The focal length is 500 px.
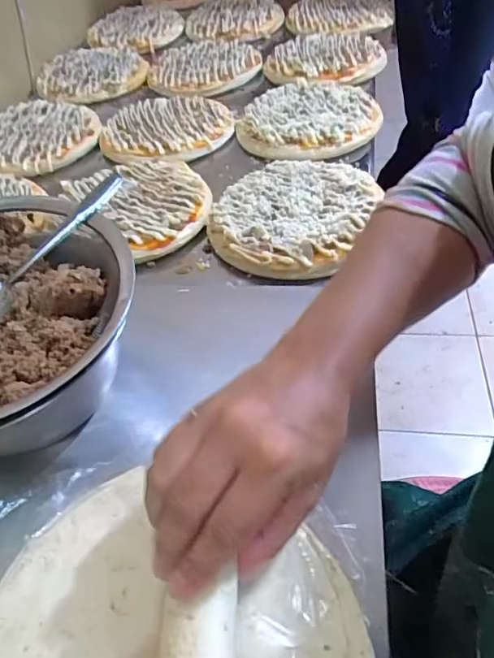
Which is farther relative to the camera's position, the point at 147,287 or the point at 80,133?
the point at 80,133

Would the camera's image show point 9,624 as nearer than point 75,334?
Yes

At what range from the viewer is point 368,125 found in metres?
0.672

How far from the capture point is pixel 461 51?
1.037 metres

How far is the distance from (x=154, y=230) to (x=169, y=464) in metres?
0.379

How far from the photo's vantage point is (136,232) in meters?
0.554

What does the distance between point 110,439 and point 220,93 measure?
0.631 metres

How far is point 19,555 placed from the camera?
27.5 centimetres

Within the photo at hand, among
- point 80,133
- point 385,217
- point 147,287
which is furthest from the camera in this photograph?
point 80,133

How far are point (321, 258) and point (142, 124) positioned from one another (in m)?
0.405

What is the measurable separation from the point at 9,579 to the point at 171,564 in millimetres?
105

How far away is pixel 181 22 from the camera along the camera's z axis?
1005mm

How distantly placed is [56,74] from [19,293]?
0.706 meters

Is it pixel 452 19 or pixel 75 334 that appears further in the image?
pixel 452 19

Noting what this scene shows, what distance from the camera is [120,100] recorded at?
855mm

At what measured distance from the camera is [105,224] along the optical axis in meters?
0.389

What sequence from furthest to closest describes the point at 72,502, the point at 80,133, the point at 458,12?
the point at 458,12 > the point at 80,133 > the point at 72,502

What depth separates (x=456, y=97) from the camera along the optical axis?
43.96 inches

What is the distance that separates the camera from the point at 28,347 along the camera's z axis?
335mm

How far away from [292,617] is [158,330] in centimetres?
29.1

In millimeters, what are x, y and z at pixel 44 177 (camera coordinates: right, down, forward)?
(-285, -213, 706)

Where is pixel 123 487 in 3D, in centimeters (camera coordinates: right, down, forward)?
(-7.2, 9.3, 29.3)

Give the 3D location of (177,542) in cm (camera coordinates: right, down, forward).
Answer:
(-3.1, 9.4, 22.1)
